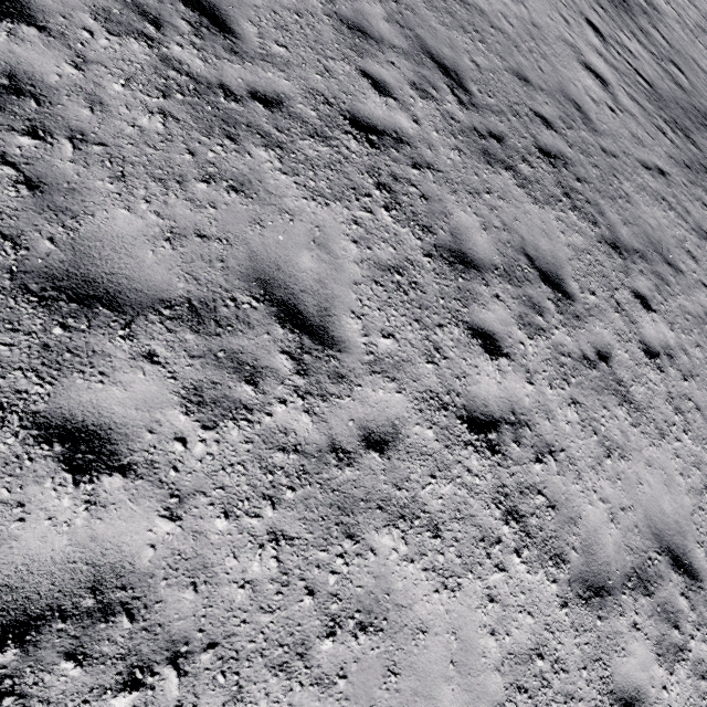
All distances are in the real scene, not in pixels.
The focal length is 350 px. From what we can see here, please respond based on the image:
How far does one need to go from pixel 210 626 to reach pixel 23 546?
1.27m

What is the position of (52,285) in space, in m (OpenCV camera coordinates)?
(-2.25, -0.51, 2.64)

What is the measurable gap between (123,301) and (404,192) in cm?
354

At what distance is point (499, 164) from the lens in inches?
232

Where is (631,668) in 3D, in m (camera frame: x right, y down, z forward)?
(3.01, 3.41, 3.83)

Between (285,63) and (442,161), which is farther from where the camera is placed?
(442,161)

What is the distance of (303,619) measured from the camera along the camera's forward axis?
268 cm

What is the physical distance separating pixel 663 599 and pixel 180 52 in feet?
27.9

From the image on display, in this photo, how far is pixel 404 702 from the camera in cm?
279

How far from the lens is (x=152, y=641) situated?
7.47ft

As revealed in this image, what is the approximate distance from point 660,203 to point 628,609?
866 centimetres

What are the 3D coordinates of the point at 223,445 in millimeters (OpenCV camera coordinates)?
(-1031, 733, 2809)

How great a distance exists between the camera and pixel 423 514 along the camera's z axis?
330 centimetres

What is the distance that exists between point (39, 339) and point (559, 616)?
5286 millimetres

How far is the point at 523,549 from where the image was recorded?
3676 mm

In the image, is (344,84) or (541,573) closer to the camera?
(541,573)

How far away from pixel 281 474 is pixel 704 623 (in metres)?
5.86

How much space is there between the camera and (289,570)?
8.99ft

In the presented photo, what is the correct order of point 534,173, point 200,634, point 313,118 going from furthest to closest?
point 534,173 → point 313,118 → point 200,634

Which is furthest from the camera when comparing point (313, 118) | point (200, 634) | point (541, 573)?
point (313, 118)

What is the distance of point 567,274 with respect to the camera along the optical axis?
5.64m

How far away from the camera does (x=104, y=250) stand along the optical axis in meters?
2.88

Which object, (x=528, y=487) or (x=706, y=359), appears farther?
(x=706, y=359)
